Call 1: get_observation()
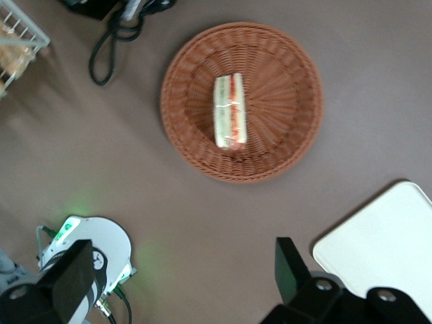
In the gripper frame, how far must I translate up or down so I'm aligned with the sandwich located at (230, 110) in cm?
3.7cm up.
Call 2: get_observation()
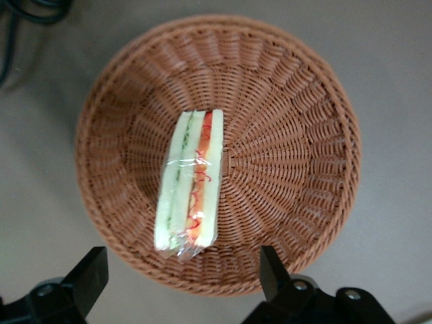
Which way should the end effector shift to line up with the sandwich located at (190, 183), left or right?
Left.
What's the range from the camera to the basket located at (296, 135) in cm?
29.7cm.
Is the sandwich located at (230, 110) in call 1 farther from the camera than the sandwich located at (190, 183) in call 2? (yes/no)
Yes.
